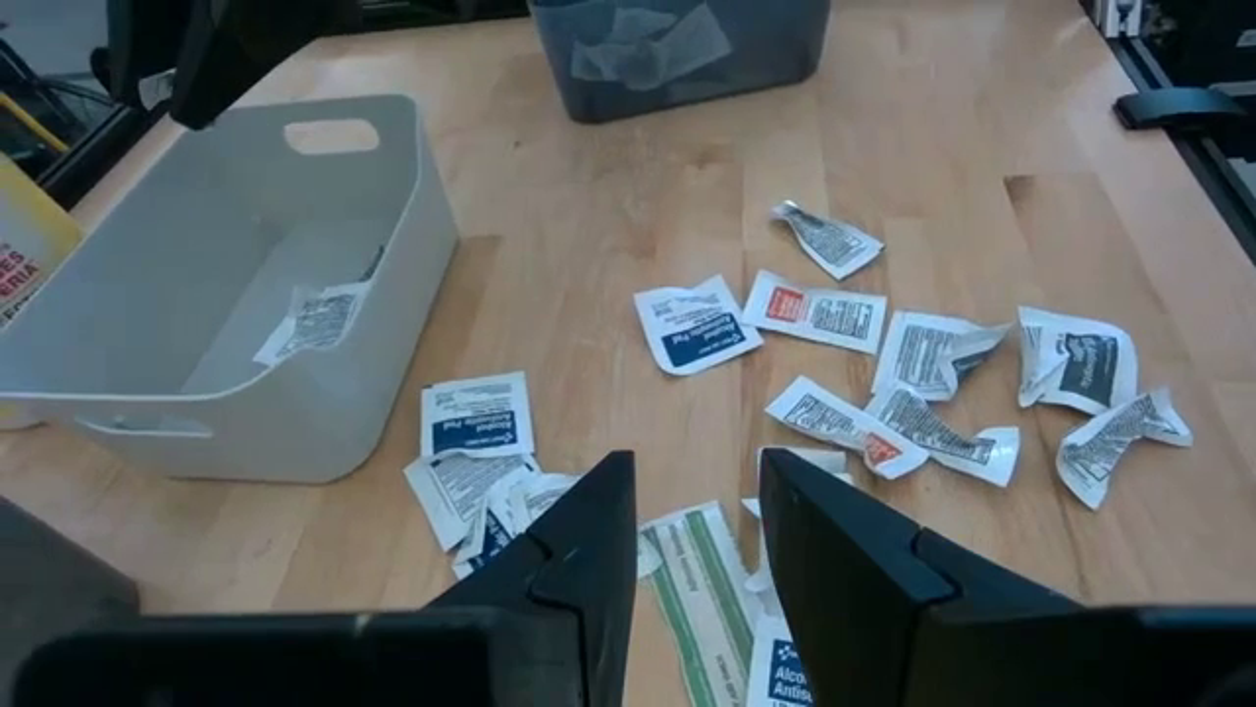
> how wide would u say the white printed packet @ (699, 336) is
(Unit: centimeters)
4.8 cm
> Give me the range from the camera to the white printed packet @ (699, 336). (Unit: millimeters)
306 mm
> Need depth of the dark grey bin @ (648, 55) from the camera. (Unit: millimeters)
402 mm
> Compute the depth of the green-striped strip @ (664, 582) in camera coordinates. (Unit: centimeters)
23.7 cm
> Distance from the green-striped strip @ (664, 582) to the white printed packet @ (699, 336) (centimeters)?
11.9 cm
